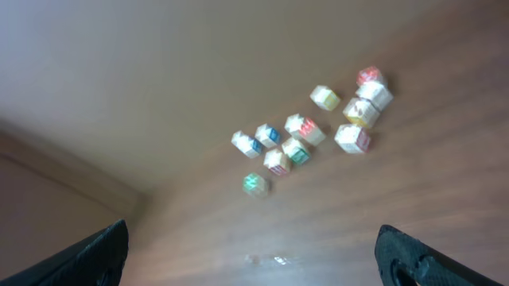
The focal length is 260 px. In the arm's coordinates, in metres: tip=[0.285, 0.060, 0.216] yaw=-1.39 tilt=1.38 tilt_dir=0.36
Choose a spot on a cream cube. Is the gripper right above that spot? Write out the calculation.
Cream cube: at (352, 138)
Going straight down, the gripper lands: below the picture
Gap right in the picture ≈ 0.007 m
Gap up in the picture ≈ 0.244 m
Picture right, in the arm's axes = (cos(yaw), sin(yaw)) = (cos(-1.39), sin(-1.39)) = (0.180, -0.984)
Picture up, in the arm's axes = (-sin(yaw), cos(yaw)) = (0.984, 0.180)
Move = gap right * picture right + gap up * picture up = 0.007 * (0.180, -0.984) + 0.244 * (0.984, 0.180) = (0.241, 0.037) m
Target = tip + move = (0.285, 0.060) + (0.241, 0.037) = (0.526, 0.097) m
Length of the move = sqrt(0.241^2 + 0.037^2) = 0.244 m
Lined up (within 0.02 m)? 0.244 >= 0.02, so no
